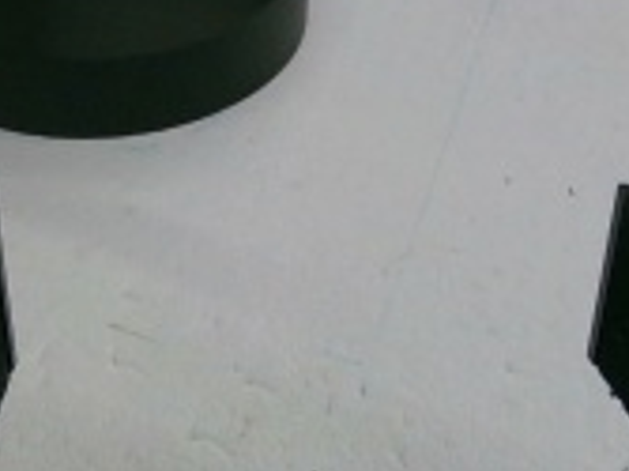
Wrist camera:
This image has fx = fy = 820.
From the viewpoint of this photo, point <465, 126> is 27.7 centimeters away.
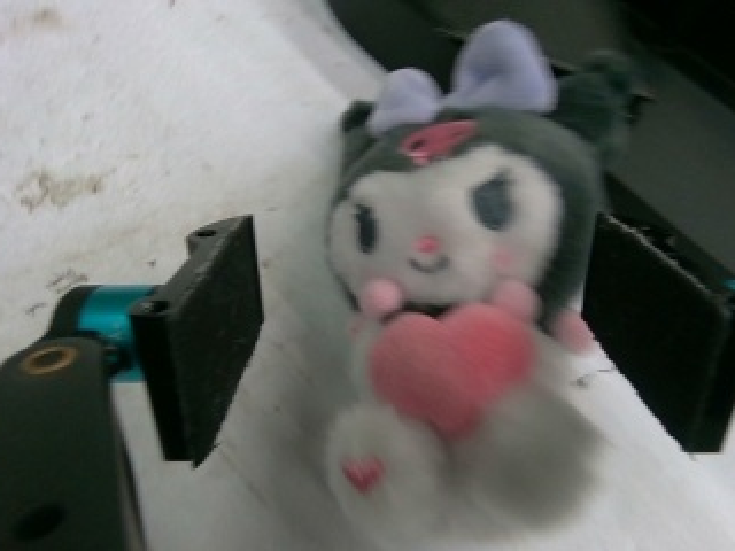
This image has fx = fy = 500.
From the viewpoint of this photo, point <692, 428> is 7.5 centimeters away.
